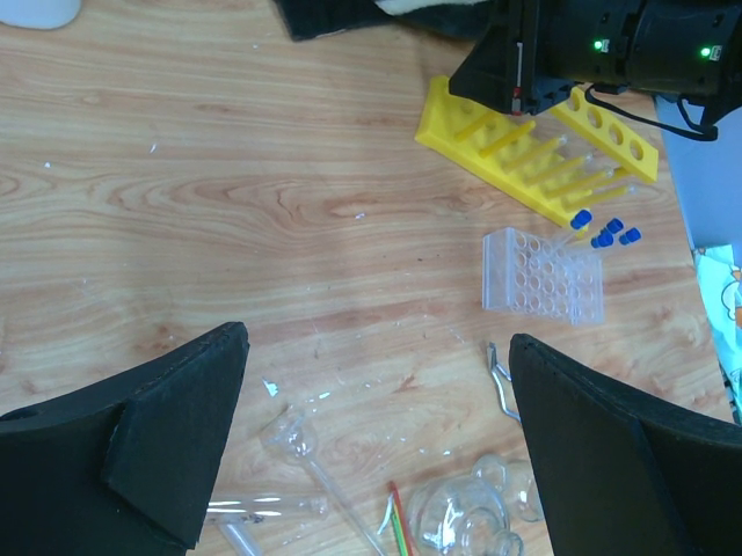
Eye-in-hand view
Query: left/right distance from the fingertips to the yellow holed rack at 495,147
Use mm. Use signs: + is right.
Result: +110
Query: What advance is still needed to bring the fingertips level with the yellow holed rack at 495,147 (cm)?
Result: 31.1
